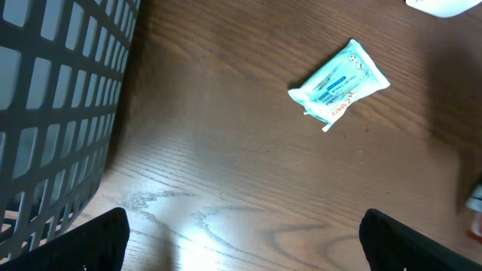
(1) tool tip to the packet at (349, 78), distance please
A rough figure will do.
Solution: I estimate 31 cm.
